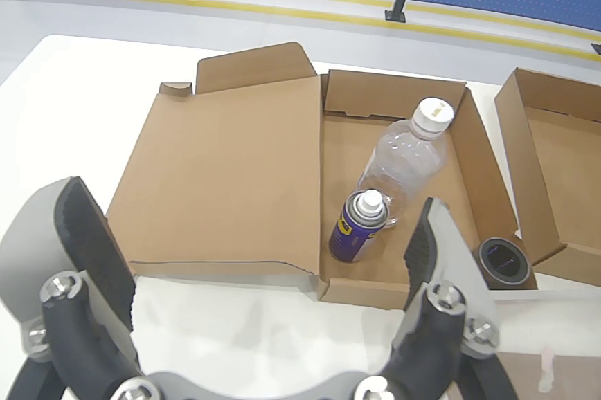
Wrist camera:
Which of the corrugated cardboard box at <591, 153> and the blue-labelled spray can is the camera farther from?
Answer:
The corrugated cardboard box, it's more distant.
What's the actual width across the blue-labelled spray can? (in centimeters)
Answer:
Around 3.9cm across.
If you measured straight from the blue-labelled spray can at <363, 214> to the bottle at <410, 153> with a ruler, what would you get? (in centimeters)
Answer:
7.3cm or so.
